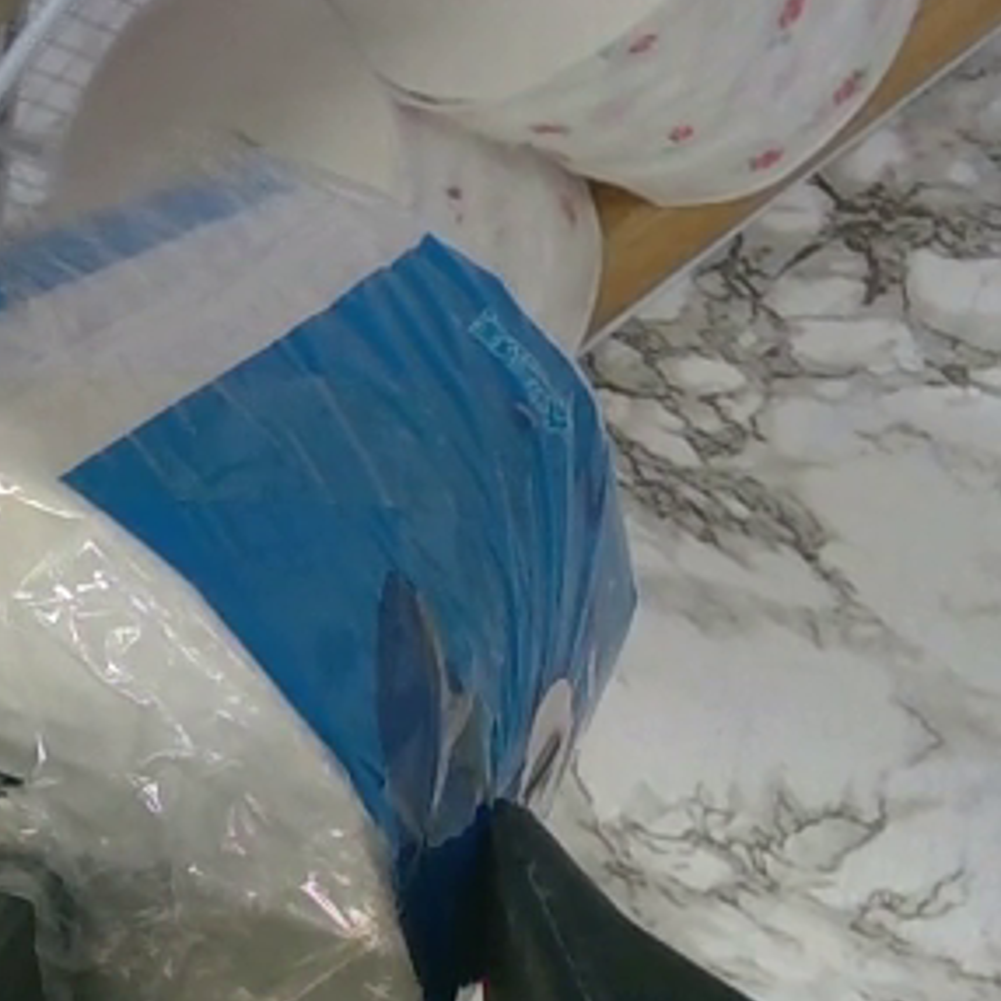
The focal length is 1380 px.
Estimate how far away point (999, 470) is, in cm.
35.8
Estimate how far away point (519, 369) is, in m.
0.175
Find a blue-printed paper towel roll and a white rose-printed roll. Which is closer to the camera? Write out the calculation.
Blue-printed paper towel roll: at (169, 547), depth ≈ 11.1 cm
White rose-printed roll: at (239, 57), depth ≈ 33.1 cm
Depths: 11.1 < 33.1
Answer: blue-printed paper towel roll
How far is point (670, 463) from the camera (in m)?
0.411
